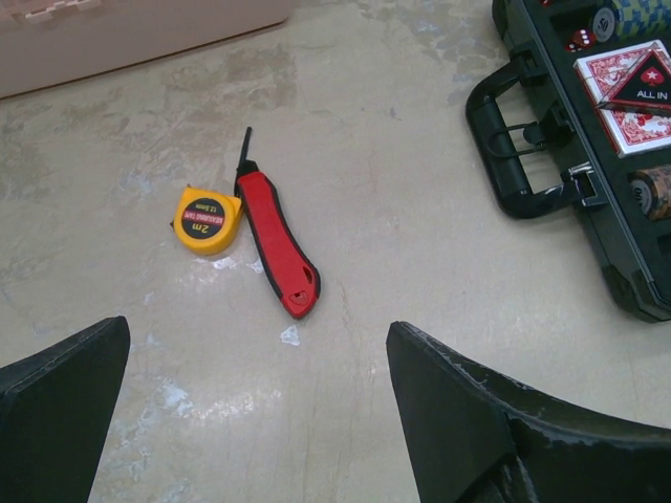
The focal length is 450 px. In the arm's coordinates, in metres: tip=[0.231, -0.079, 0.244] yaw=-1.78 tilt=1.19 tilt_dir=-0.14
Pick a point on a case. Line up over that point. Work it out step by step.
Case: pixel (657, 254)
Spot straight below the gripper: (312, 381)
Error right in the picture: about 0.250 m
Error up in the picture: about 0.082 m
Picture right, in the arm's axes = (cos(yaw), sin(yaw)) = (cos(-1.78), sin(-1.78)) = (-0.208, -0.978)
Picture up, in the arm's axes = (-sin(yaw), cos(yaw)) = (0.978, -0.208)
Move = error right * picture right + error up * picture up = 0.250 * (-0.208, -0.978) + 0.082 * (0.978, -0.208) = (0.028, -0.262) m
Goal = tip + move = (0.231, -0.079) + (0.028, -0.262) = (0.259, -0.341) m
Length of the move = sqrt(0.028^2 + (-0.262)^2) = 0.263 m
Lined up before moving (within 0.02 m)? 0.263 >= 0.02, so no
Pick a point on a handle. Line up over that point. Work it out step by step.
Handle: pixel (294, 277)
Spot straight below the gripper: (312, 381)
Error right in the picture: about -0.012 m
Error up in the picture: about 0.082 m
Picture right, in the arm's axes = (cos(yaw), sin(yaw)) = (cos(-1.78), sin(-1.78)) = (-0.208, -0.978)
Picture up, in the arm's axes = (-sin(yaw), cos(yaw)) = (0.978, -0.208)
Move = error right * picture right + error up * picture up = -0.012 * (-0.208, -0.978) + 0.082 * (0.978, -0.208) = (0.083, -0.005) m
Goal = tip + move = (0.231, -0.079) + (0.083, -0.005) = (0.314, -0.084) m
Length of the move = sqrt(0.083^2 + (-0.005)^2) = 0.083 m
Lined up before moving (within 0.02 m)? 0.083 >= 0.02, so no
